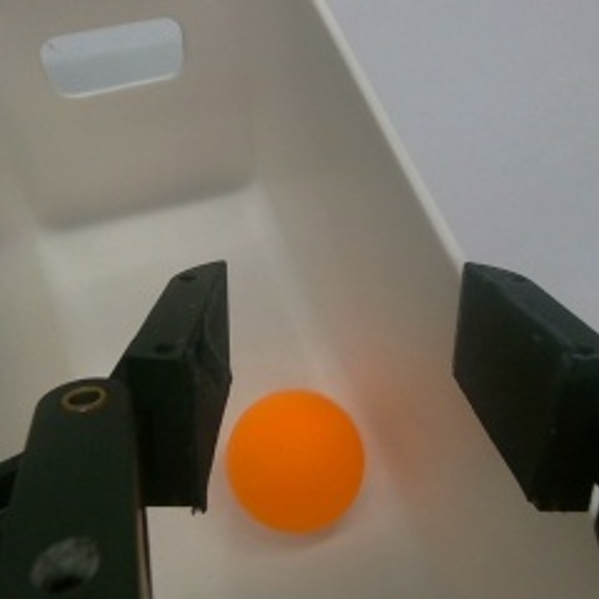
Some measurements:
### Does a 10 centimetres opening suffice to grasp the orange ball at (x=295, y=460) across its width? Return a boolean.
true

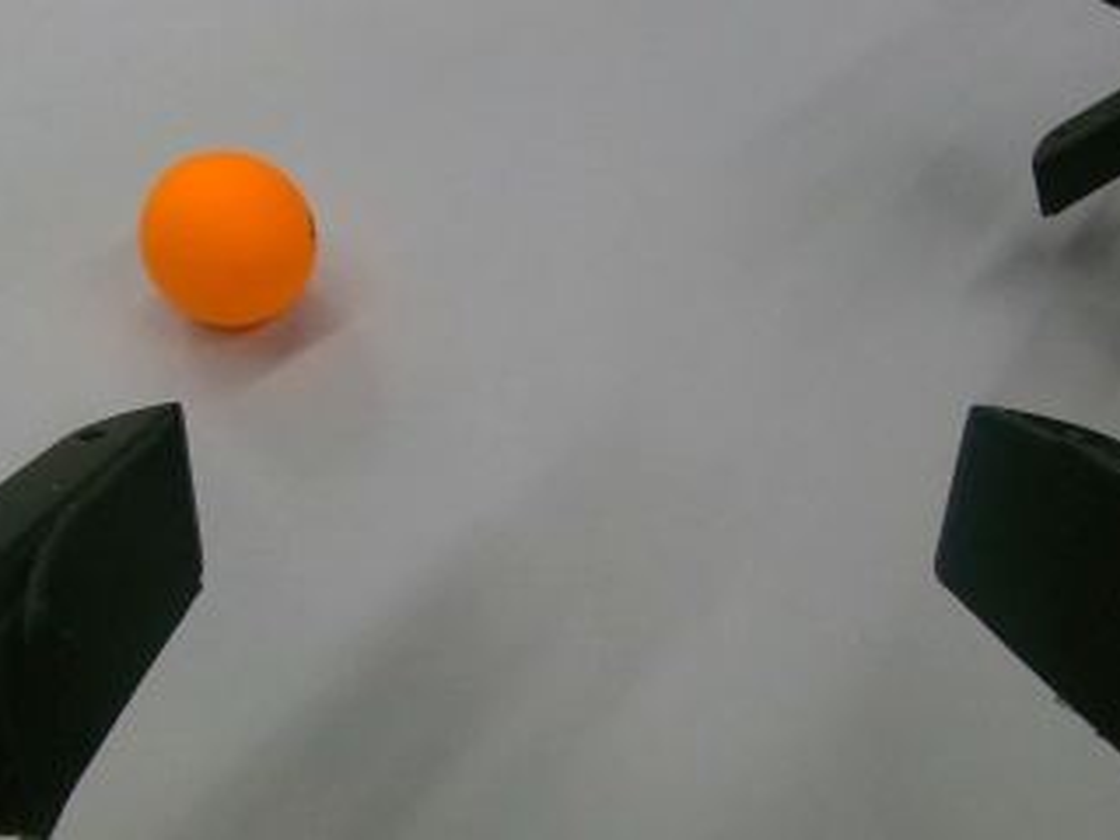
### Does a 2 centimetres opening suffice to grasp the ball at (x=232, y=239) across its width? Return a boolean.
false

